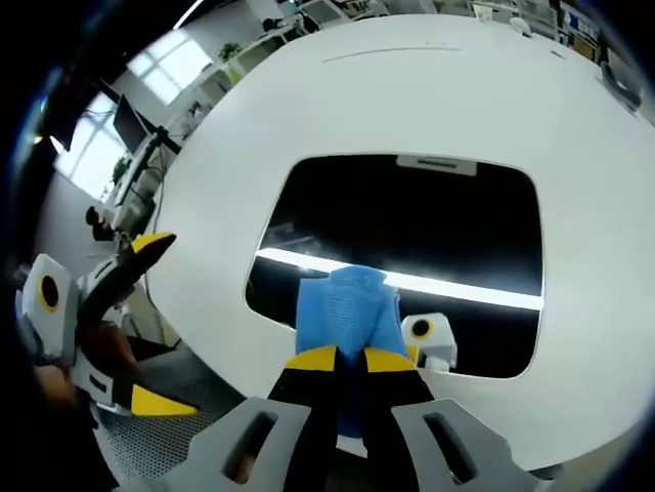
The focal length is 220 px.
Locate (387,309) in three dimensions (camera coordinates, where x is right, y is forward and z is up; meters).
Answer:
(0.026, 0.115, -0.032)

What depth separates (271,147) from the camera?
0.847 ft

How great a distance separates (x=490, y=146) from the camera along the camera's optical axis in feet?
0.490

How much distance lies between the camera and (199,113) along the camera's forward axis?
10.139 feet

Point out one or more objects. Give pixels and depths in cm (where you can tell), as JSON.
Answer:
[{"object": "mirror", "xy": [409, 246]}, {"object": "blue cleaning cloth", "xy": [346, 308], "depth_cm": 11.0}]

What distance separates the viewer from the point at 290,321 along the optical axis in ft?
0.509

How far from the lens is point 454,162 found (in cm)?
15.2

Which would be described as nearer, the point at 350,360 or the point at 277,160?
the point at 350,360

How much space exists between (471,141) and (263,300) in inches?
9.35

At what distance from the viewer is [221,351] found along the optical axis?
0.574 ft

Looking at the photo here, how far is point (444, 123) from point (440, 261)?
15.0 centimetres

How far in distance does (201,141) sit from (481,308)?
0.626 meters

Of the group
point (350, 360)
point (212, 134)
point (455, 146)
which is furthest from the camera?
point (212, 134)

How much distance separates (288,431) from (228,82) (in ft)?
16.824

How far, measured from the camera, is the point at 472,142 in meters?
0.157

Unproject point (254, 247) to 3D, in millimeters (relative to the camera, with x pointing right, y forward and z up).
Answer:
(-85, 202, 3)

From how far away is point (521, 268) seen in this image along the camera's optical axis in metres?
0.108

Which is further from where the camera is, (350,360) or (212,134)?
(212,134)
